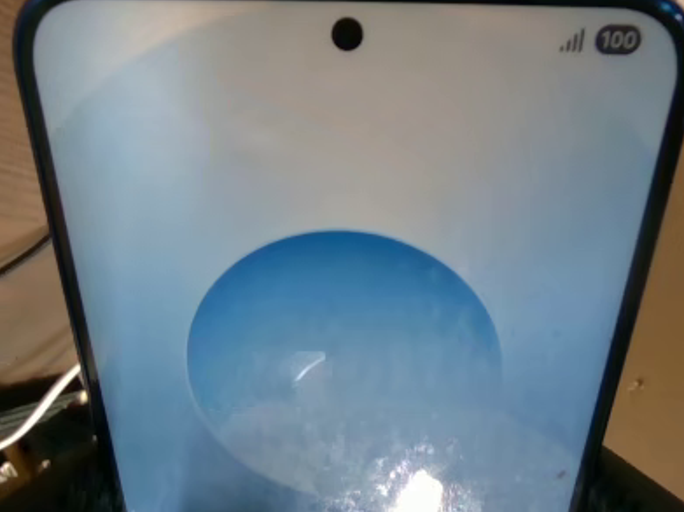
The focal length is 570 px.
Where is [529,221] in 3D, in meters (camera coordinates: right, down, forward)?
(0.022, -0.004, 0.067)

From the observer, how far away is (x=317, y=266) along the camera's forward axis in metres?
0.070

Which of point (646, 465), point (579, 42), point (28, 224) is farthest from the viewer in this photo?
point (646, 465)

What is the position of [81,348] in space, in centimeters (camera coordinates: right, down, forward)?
(-3.5, 1.2, 7.6)

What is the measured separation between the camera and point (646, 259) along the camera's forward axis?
0.067 metres

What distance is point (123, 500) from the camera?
0.276 ft

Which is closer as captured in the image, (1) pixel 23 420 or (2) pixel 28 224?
(2) pixel 28 224

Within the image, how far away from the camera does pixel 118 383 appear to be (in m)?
0.077

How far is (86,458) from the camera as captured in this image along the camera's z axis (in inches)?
3.27

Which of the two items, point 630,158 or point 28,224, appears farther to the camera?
point 28,224

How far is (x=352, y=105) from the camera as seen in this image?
0.063m

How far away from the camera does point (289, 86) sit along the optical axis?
0.206 feet

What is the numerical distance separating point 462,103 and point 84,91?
42mm

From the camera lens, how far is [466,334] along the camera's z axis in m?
0.072

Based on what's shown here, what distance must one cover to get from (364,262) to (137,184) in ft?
0.093

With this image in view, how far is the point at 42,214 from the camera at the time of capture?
0.292 meters

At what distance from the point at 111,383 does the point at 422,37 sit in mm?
59

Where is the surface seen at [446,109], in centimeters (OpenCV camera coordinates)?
(1.2, -1.6, 6.3)

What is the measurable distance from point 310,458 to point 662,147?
0.196 ft

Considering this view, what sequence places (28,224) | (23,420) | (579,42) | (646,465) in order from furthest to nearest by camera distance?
(646,465) > (23,420) > (28,224) > (579,42)

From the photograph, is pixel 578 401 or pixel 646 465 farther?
pixel 646 465

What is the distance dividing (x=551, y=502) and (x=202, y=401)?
0.052 metres
